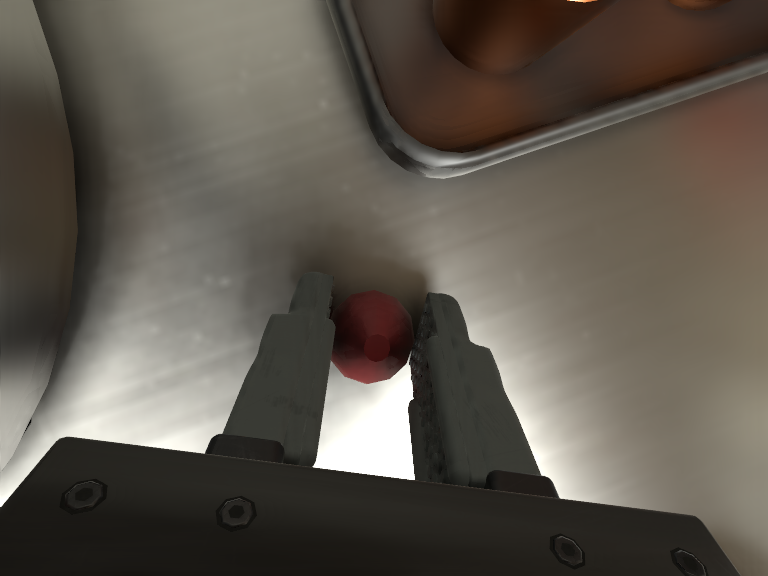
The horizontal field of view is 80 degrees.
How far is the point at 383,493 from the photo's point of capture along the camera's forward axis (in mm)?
63

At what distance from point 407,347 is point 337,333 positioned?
22mm

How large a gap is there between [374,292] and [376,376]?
1.11 inches

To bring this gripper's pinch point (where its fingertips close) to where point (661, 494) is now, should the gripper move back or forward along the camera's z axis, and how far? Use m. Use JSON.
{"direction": "forward", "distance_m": 0.021}

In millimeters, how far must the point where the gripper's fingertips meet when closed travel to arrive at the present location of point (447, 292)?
30

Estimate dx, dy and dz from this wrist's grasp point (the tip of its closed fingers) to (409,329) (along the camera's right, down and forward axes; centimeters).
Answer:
(1.1, 0.2, -1.1)

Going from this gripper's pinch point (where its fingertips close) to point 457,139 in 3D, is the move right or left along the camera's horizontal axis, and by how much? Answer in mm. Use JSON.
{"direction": "right", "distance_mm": 29}

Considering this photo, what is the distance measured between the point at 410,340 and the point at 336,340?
0.023m

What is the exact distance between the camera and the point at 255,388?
90 mm

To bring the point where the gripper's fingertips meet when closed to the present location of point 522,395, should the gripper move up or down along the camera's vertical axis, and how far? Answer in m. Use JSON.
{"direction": "down", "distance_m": 0.029}

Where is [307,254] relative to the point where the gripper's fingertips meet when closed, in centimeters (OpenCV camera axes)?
(-2.3, -2.2, 0.5)

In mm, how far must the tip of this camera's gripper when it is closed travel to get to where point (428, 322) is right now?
23

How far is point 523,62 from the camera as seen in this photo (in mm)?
148

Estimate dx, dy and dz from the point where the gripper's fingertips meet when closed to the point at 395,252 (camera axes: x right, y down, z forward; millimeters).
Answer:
(8, -23, 8)

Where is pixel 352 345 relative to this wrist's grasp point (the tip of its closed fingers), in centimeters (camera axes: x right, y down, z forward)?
(-0.6, 0.6, -2.0)

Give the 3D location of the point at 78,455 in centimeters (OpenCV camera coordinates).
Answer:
(-3.9, 2.2, 5.9)

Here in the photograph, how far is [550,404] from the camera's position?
16.8 cm

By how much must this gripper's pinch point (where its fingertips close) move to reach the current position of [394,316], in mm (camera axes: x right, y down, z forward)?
(7, -2, -14)

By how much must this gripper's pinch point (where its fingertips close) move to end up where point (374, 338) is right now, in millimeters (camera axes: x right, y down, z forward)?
(1, 4, -23)

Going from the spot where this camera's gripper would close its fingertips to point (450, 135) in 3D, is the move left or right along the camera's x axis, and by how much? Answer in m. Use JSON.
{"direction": "right", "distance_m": 0.026}
